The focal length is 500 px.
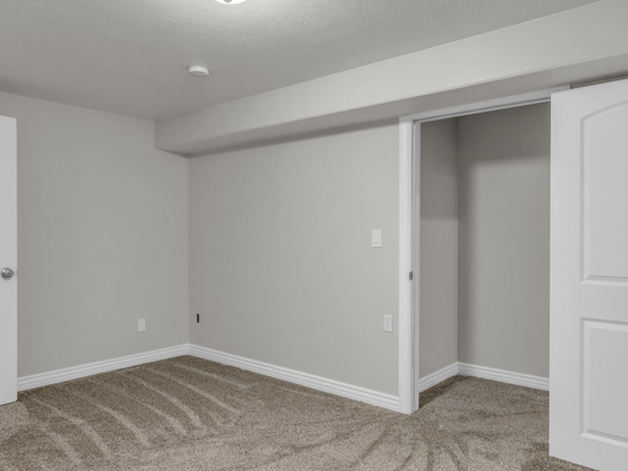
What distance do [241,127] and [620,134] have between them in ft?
8.58

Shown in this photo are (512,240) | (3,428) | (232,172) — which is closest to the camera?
(3,428)

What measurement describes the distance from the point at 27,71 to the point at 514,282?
3.80m

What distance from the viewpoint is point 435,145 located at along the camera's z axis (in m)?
3.93

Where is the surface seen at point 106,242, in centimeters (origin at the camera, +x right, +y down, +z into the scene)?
(-180, 6, 454)

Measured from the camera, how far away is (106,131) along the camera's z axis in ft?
14.8

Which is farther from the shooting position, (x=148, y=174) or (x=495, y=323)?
(x=148, y=174)

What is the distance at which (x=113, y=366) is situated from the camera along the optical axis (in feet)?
14.9

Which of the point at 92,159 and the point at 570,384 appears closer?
the point at 570,384

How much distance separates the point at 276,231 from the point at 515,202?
1981 millimetres

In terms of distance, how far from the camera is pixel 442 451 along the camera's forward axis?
2.75m

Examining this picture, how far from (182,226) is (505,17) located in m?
3.63

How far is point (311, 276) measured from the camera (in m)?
4.01

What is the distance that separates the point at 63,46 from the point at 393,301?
254 centimetres

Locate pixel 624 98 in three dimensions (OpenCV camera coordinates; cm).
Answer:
(149, -66, 231)

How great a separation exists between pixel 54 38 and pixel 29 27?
153mm

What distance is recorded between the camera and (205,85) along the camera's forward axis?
11.9 feet

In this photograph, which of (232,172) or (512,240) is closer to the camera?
(512,240)

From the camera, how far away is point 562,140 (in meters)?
2.53

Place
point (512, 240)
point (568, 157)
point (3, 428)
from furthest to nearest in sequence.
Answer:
point (512, 240)
point (3, 428)
point (568, 157)

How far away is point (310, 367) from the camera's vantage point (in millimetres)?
3990

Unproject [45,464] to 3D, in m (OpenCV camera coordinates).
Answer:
(-1.38, 1.19, 2.71)

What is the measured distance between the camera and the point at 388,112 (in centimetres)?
326
